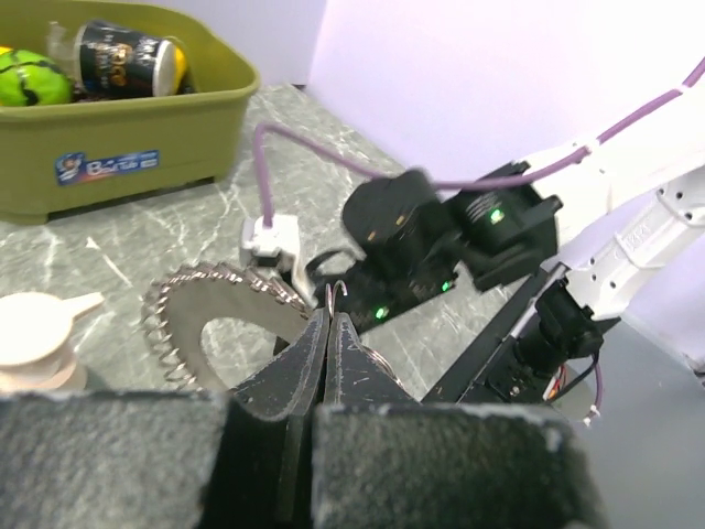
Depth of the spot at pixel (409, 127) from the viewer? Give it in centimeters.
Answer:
92.1 cm
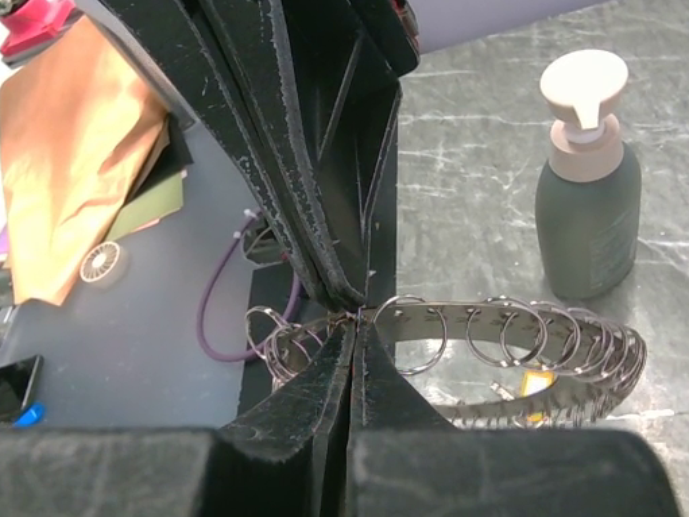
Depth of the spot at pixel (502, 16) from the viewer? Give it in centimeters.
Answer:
69.1 cm
